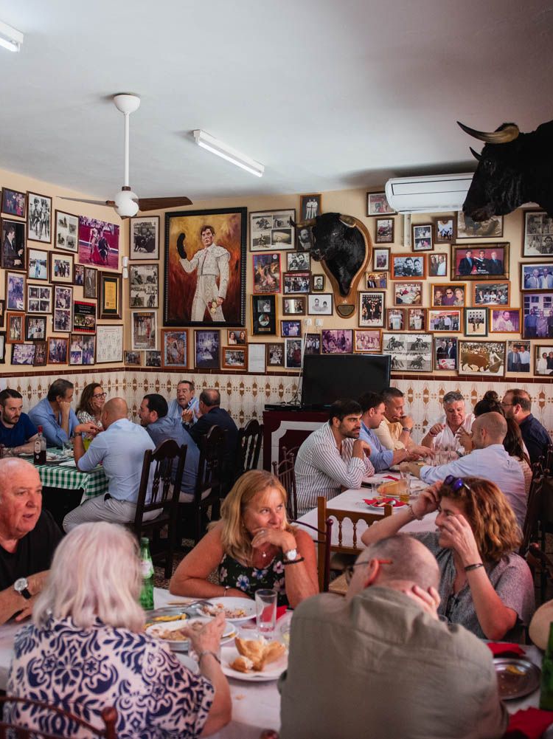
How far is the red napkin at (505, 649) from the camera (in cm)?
236.7
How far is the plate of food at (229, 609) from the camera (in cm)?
281.1
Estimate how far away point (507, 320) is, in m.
7.930
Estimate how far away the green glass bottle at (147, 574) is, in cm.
286.3
